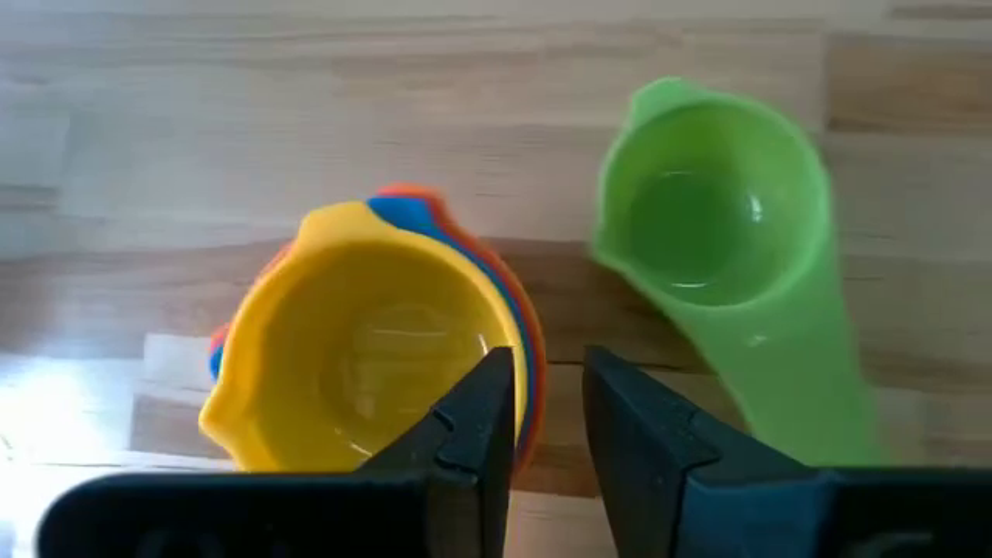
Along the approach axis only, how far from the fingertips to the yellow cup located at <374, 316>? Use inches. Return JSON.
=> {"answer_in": 1.5}
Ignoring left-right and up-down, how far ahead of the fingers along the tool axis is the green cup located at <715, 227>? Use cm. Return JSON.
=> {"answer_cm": 7.3}
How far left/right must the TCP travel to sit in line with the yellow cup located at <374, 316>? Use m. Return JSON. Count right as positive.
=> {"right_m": -0.049}
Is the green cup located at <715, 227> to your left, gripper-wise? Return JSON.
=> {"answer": false}
